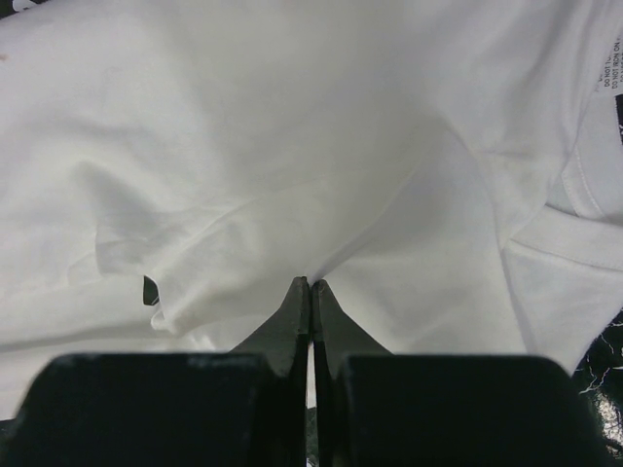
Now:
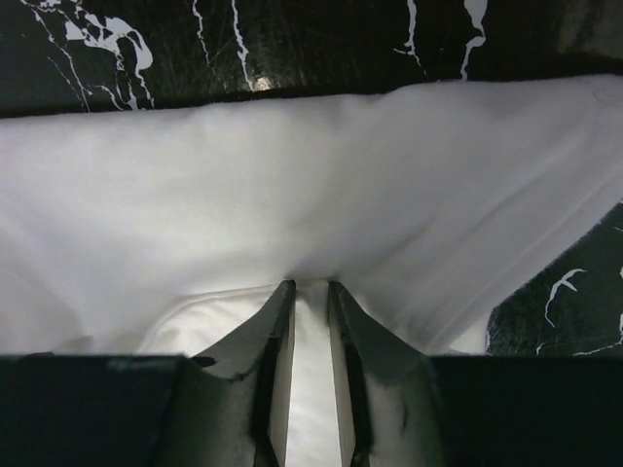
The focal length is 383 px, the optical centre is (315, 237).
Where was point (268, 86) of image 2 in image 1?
out of view
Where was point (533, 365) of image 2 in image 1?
on the gripper
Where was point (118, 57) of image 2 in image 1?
out of view
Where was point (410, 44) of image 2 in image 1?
out of view
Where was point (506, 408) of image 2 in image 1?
on the gripper
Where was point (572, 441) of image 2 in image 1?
on the gripper
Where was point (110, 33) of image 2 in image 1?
out of view
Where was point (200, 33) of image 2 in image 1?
out of view
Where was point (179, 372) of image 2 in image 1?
on the gripper
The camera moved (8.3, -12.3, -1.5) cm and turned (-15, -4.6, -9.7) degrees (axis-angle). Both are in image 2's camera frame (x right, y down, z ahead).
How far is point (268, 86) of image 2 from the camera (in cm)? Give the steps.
Match in image 1: out of view, so can't triangulate
Depth by eye ≈ 11.5 cm
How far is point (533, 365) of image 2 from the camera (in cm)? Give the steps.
Match in image 1: it moves with the camera, so can't triangulate
Depth by eye ≈ 3.4 cm
